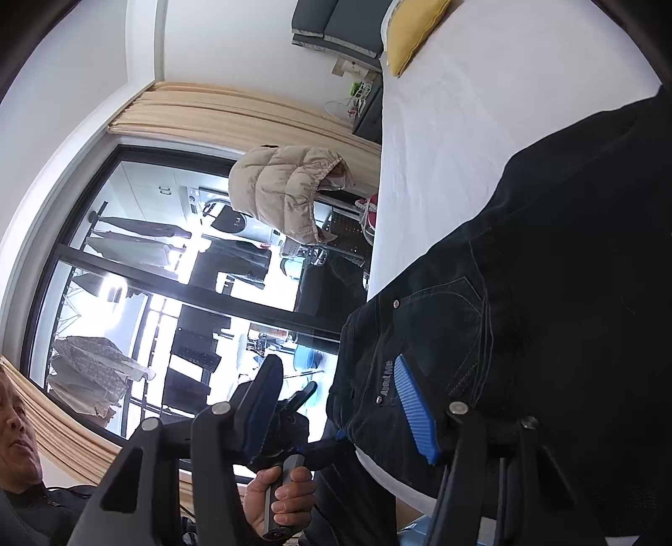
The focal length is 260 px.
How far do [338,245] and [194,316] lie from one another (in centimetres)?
175.4

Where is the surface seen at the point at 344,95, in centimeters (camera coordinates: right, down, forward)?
(5.5, -162.3, 173.6)

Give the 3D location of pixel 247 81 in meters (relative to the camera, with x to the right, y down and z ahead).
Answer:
(-0.788, -1.788, 1.587)

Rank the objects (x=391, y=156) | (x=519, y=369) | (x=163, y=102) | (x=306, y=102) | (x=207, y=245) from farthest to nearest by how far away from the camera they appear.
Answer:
(x=207, y=245) → (x=306, y=102) → (x=163, y=102) → (x=391, y=156) → (x=519, y=369)

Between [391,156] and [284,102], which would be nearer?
[391,156]

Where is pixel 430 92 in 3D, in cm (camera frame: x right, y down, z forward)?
(19.9, -42.3, 41.0)

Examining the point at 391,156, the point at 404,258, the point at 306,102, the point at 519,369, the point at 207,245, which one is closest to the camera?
the point at 519,369

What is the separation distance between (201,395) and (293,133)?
2645mm

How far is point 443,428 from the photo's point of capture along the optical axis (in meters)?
0.08

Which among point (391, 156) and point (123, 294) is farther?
point (123, 294)

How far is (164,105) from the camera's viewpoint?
1290mm

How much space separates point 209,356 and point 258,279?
1036mm

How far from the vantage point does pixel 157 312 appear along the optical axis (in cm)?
251.0

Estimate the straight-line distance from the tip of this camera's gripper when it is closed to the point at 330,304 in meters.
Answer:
1.61

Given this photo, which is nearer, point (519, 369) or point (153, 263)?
point (519, 369)

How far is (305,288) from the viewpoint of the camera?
65.23 inches

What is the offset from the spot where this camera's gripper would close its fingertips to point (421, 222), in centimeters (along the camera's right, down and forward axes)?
(12.2, -13.4, 23.2)

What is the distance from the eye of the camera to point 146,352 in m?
2.31

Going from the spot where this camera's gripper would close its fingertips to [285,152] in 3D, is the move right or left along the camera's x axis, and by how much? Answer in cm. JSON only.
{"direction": "left", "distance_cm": 30.5}

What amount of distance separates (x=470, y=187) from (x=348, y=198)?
1.41 metres

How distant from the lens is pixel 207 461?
0.167 ft

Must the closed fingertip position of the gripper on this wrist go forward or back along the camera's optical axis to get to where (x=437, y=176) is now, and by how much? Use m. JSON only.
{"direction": "forward", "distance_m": 0.210}

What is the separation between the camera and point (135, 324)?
2.36m

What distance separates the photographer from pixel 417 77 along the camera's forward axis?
19.79 inches

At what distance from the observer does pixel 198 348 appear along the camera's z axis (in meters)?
2.37

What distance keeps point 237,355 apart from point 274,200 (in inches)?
78.55

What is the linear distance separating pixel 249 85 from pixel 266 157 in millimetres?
1129
